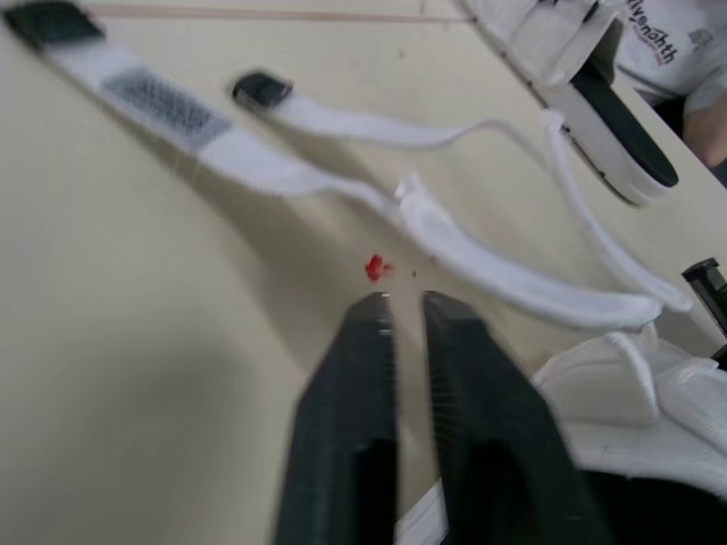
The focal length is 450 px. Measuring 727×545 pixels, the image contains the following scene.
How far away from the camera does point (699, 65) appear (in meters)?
0.870

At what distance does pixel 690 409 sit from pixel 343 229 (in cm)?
11.9

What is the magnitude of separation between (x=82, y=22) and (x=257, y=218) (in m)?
0.095

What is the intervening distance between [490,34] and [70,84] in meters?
0.322

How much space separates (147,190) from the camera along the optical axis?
0.140 meters

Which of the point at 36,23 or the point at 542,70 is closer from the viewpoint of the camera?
the point at 36,23

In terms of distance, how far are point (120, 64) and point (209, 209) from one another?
0.064 metres

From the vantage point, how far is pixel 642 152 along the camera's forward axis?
331 millimetres

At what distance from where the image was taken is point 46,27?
0.149 meters

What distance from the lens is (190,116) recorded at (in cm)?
15.6

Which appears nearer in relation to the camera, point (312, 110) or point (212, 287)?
point (212, 287)

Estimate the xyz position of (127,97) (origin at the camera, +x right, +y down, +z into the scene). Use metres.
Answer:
(-0.081, -0.060, 0.150)

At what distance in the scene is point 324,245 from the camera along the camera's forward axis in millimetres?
165

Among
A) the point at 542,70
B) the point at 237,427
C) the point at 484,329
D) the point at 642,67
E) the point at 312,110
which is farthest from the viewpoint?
the point at 642,67

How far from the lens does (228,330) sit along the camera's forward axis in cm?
13.1

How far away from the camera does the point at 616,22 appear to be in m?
0.324

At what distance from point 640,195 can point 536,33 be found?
146mm

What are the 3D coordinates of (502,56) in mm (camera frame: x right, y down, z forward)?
(109, -178, 364)

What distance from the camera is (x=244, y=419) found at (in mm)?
120

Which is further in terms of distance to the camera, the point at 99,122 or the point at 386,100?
the point at 386,100

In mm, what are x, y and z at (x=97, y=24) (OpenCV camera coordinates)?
(-100, -92, 163)

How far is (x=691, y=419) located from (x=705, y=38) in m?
1.071

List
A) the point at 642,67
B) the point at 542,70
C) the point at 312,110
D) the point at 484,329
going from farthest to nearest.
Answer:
the point at 642,67 > the point at 542,70 > the point at 312,110 > the point at 484,329
